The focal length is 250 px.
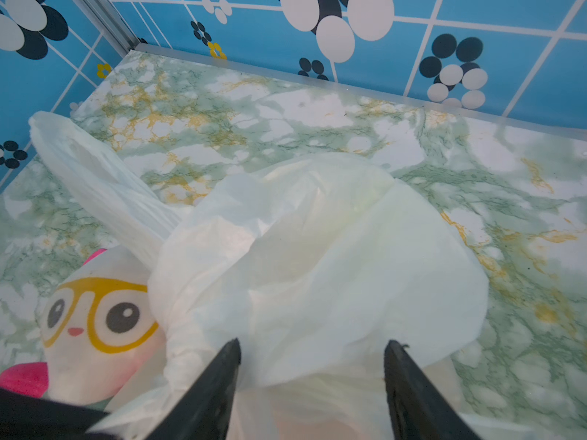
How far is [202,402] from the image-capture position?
6.6cm

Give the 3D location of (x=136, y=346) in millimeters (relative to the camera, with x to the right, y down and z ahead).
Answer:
(-116, 88, 195)

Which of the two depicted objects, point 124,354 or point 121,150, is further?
point 121,150

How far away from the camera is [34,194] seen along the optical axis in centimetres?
39.8

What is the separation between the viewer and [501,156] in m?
0.239

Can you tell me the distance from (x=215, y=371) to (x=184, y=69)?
1.590 ft

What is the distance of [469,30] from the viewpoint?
0.231m

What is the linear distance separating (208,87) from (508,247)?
439mm

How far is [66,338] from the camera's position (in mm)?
195

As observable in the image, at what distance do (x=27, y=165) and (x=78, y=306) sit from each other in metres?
0.384

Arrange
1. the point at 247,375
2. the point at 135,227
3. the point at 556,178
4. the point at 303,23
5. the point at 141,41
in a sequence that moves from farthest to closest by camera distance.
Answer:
the point at 141,41
the point at 303,23
the point at 556,178
the point at 135,227
the point at 247,375

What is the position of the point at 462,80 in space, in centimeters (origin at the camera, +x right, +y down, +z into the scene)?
(19.9, -15.5, 27.1)

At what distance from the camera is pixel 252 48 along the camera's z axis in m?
0.395

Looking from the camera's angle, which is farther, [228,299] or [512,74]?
[512,74]

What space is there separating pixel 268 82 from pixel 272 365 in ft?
1.204

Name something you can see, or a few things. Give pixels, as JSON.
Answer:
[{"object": "flat handle strip", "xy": [91, 171]}]

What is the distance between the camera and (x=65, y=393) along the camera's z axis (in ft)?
0.616

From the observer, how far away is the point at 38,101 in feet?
1.549
